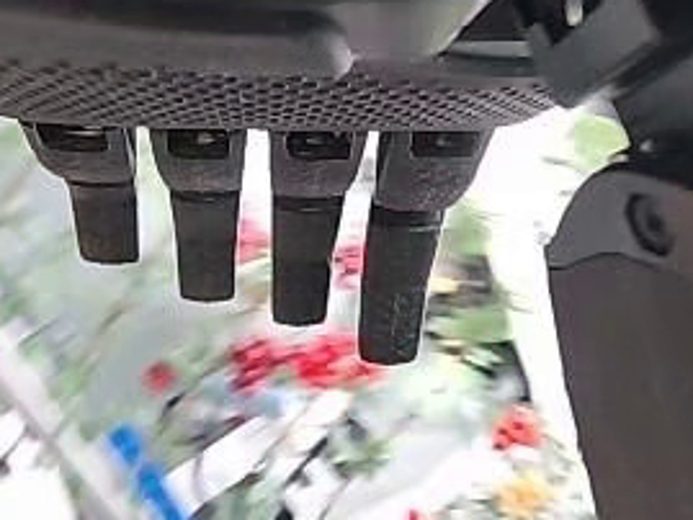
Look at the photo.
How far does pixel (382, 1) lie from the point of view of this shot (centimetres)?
About 6 cm.
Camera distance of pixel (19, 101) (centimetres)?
About 8 cm.
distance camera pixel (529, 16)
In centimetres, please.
About 7 cm.
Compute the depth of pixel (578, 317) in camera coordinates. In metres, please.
About 0.10 m.
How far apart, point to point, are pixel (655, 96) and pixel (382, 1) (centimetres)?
About 3 cm.
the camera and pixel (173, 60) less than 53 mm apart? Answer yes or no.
No.
